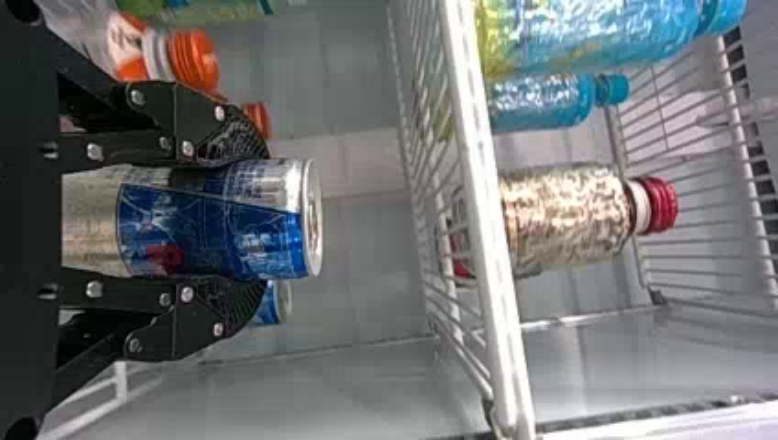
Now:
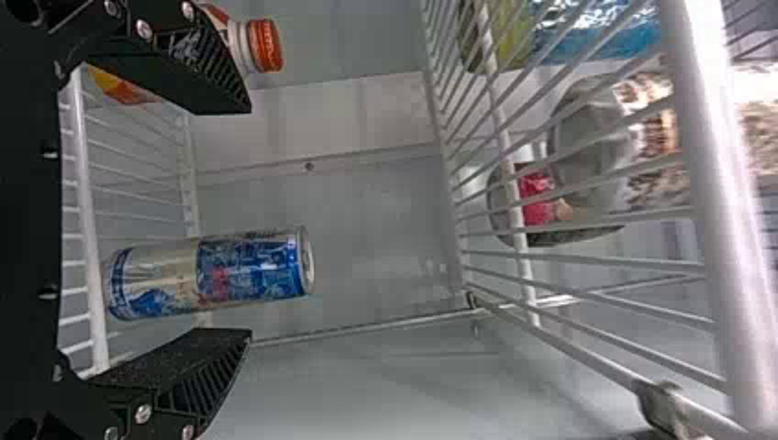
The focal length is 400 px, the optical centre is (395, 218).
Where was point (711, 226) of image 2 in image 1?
[484, 302]
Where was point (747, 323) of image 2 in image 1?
[500, 362]
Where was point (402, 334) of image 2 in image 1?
[370, 355]
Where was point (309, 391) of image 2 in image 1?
[279, 400]
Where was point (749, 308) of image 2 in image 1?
[501, 353]
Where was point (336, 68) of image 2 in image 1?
[325, 125]
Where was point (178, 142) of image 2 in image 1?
hidden
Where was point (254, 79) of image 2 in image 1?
hidden
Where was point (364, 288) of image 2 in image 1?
[343, 314]
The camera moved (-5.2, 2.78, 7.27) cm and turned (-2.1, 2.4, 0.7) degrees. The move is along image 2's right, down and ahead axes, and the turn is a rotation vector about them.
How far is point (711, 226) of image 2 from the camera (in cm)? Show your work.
Match in image 1: (484, 302)
Lens distortion: small
Without the rotation = (484, 302) rotated by (2.1, -2.4, -0.7) degrees = (467, 285)
Disparity in x = 467 - 711 = -244 px
Pixels from centre = 467 - 395 = 72 px
Depth = (focal length * move right - pixels from centre * move ahead) / disparity = (400 * (-5.2) - 72 * 7.27) / (-244) = (-2080 - 523.44) / (-244) = -2603.44 / (-244) = 10.7 cm
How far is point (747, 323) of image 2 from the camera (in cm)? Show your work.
Match in image 1: (500, 362)
Lens distortion: small
Without the rotation = (500, 362) rotated by (2.1, -2.4, -0.7) degrees = (483, 343)
Disparity in x = 483 - 747 = -264 px
Pixels from centre = 483 - 395 = 88 px
Depth = (focal length * move right - pixels from centre * move ahead) / disparity = (400 * (-5.2) - 88 * 7.27) / (-264) = (-2080 - 639.76) / (-264) = -2719.76 / (-264) = 10.3 cm
